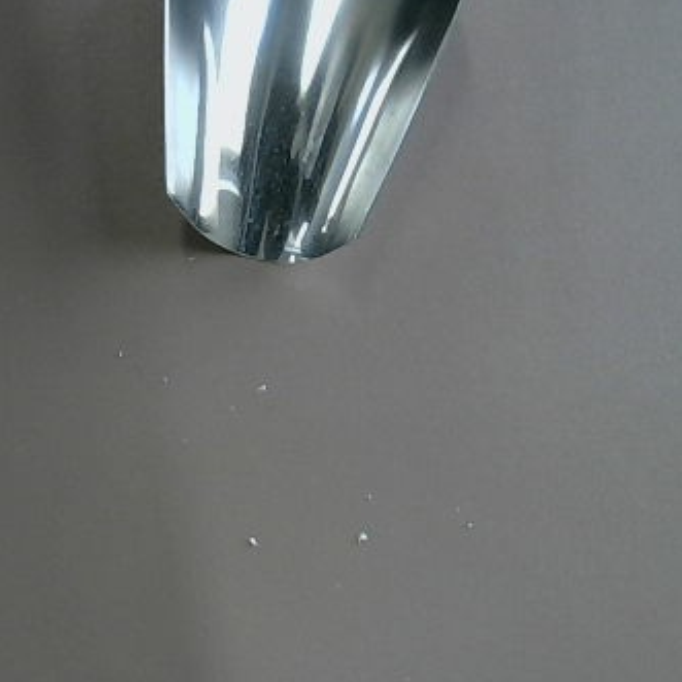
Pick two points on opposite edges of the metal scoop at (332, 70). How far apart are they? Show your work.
Physical size ≈ 8.6 cm
Endpoints: (165, 70), (431, 70)
Size in the image = 431 - 165 = 266 px
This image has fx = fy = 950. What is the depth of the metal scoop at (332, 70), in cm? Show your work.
Distance = focal length · physical size / size in the image = 950 · 8.6 / 266 = 30.7 cm
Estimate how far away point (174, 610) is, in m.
0.345
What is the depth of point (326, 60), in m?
0.319
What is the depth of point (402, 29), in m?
0.312
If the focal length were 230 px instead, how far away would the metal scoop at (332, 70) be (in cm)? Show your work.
Distance = focal length · physical size / size in the image = 230 · 8.6 / 266 = 7.4 cm
